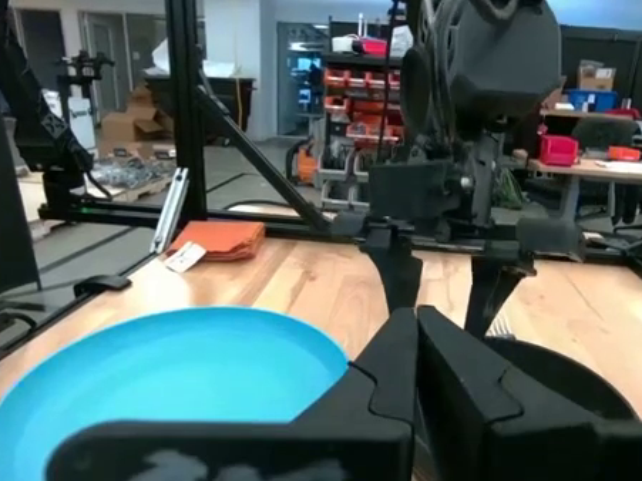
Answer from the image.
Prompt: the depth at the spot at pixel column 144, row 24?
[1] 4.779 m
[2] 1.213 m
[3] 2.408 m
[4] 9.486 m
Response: [1] 4.779 m

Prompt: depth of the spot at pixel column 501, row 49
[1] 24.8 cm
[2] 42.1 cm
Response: [1] 24.8 cm

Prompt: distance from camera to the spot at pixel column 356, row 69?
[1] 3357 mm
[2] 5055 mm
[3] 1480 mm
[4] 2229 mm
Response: [4] 2229 mm

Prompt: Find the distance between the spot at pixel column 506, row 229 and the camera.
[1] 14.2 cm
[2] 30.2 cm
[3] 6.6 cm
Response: [2] 30.2 cm

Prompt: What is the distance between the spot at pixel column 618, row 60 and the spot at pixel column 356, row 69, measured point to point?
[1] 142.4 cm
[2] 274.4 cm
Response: [2] 274.4 cm

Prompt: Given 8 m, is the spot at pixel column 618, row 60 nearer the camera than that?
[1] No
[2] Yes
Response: [2] Yes

